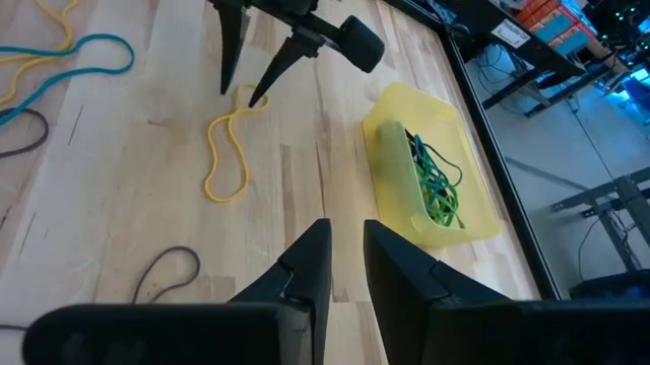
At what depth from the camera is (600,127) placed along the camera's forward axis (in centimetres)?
381.2

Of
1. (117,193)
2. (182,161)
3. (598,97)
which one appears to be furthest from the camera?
(598,97)

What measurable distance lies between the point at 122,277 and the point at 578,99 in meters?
4.889

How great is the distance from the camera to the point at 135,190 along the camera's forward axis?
0.789 feet

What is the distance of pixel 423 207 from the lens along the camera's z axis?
0.308 metres

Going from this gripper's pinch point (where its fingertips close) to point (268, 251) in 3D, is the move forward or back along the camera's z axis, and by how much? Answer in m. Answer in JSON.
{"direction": "forward", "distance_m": 0.166}

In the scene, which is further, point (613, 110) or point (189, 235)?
point (613, 110)

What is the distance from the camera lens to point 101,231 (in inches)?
8.53

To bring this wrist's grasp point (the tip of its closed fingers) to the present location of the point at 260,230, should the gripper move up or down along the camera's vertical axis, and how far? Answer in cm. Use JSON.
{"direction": "down", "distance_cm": 2.4}

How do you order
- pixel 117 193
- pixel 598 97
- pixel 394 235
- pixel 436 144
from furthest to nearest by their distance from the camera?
pixel 598 97 > pixel 436 144 > pixel 117 193 > pixel 394 235

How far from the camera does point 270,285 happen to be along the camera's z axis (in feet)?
0.205

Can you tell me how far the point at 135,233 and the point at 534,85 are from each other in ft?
12.392

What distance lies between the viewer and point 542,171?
2.861m

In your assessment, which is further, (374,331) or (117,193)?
(374,331)

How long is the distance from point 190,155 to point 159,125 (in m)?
0.035

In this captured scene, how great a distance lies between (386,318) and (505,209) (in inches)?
20.57

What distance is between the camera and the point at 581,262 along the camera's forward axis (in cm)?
245.8

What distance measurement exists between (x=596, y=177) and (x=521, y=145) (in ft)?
4.543

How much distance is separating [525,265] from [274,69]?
45.4cm

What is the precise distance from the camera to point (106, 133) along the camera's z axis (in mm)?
247

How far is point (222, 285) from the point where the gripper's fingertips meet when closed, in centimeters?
16.9

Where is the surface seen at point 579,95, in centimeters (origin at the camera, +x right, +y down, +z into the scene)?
(307.7, -102.3, 392.2)

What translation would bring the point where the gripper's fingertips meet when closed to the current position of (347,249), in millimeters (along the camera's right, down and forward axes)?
(13, 49, 212)

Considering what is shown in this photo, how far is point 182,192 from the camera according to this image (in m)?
0.259

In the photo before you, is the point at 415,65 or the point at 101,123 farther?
the point at 415,65

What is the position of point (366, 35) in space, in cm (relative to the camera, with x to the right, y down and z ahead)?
(3.5, -11.8, 26.8)

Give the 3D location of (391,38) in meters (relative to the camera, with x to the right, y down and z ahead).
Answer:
(0.123, -0.258, 0.594)
